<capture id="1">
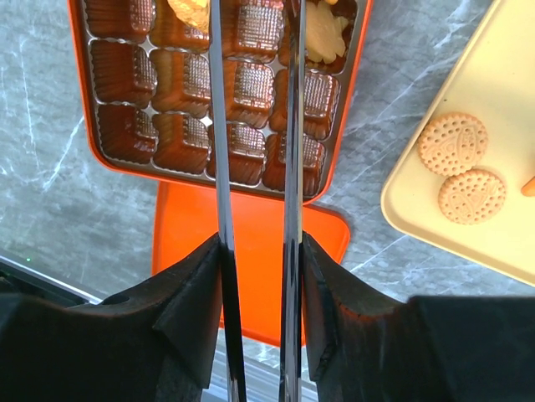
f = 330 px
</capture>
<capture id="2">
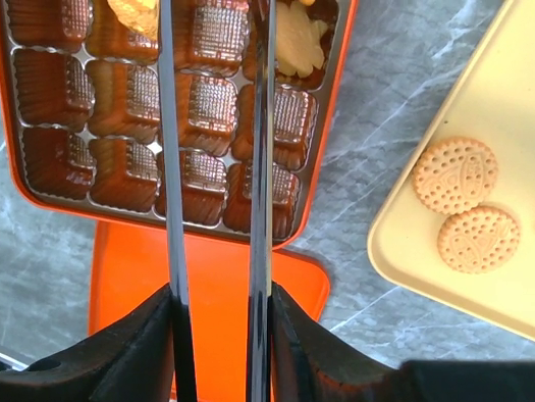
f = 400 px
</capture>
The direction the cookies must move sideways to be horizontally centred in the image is left.
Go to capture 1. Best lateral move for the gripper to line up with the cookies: right.
